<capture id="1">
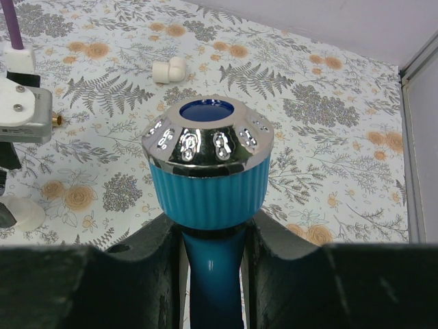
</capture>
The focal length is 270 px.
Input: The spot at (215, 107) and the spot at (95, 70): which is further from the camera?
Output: The spot at (95, 70)
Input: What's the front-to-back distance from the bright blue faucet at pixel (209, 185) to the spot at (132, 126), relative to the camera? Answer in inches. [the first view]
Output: 14.9 inches
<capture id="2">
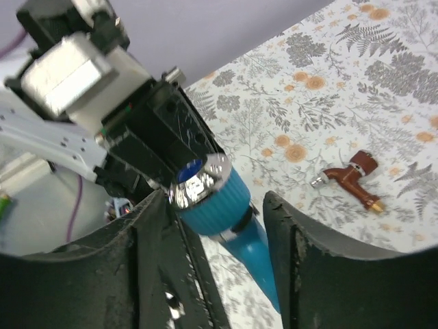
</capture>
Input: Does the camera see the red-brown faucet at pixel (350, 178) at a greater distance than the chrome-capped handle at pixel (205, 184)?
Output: Yes
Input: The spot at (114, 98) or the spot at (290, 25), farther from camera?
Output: The spot at (290, 25)
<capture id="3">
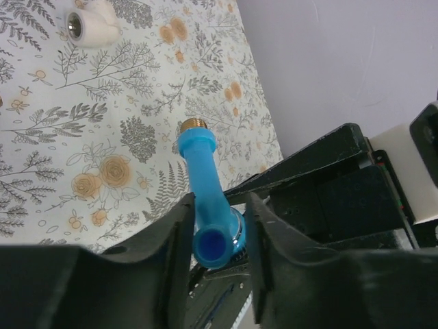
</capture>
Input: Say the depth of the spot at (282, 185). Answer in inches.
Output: 7.6 inches
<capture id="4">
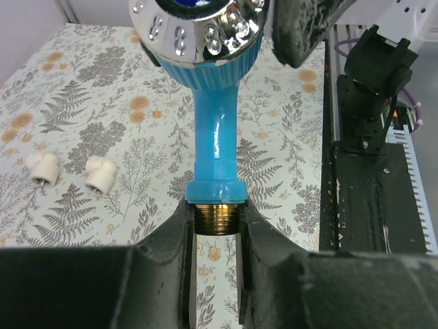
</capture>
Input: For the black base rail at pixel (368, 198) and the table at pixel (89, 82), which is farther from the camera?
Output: The table
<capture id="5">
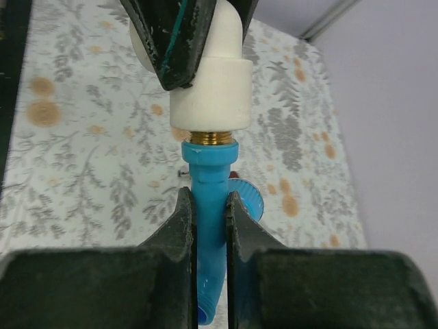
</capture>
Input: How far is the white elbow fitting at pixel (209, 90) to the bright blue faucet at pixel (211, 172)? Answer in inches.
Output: 1.4 inches
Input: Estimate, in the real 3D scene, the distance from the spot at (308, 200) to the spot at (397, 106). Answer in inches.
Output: 11.9 inches
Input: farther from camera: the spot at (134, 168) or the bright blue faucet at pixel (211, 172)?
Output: The spot at (134, 168)
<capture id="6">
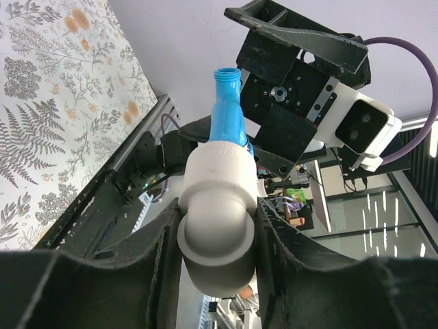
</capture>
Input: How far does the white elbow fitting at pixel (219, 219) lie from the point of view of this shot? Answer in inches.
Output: 4.2 inches
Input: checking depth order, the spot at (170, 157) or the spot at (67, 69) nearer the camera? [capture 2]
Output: The spot at (67, 69)
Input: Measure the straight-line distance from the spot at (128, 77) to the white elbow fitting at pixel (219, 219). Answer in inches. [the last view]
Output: 24.9 inches
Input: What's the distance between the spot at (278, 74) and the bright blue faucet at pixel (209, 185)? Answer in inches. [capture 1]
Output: 21.1 inches
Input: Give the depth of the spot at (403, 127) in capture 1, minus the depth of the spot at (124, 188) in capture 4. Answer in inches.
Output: 3.7 inches
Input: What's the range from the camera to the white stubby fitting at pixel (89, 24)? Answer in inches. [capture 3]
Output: 11.3 inches
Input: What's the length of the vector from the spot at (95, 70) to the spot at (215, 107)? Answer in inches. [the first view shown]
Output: 20.0 inches
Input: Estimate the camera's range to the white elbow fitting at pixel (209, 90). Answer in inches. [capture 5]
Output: 4.2 inches
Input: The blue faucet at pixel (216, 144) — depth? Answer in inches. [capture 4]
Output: 4.7 inches
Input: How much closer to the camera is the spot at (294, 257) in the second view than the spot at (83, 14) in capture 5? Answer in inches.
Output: 13.4 inches
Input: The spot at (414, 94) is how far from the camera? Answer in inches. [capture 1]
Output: 22.9 inches
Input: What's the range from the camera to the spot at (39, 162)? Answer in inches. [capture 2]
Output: 30.6 inches
